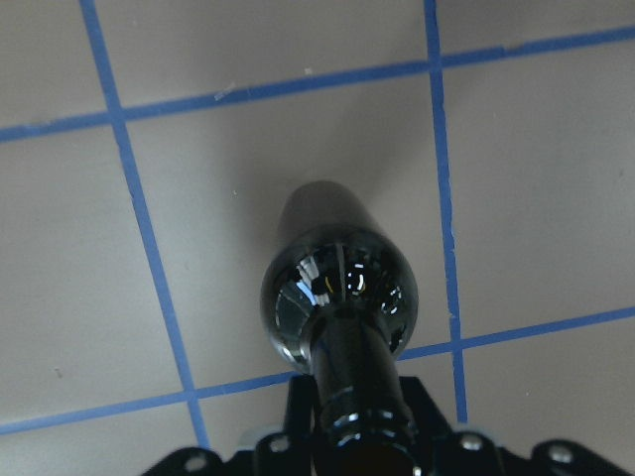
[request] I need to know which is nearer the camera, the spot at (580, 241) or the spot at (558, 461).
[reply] the spot at (558, 461)
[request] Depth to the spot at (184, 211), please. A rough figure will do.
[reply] 36 centimeters
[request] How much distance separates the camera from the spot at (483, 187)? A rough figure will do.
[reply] 38 centimeters
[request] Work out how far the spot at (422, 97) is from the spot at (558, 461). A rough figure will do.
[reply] 30 centimeters
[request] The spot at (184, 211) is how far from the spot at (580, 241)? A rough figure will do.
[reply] 34 centimeters
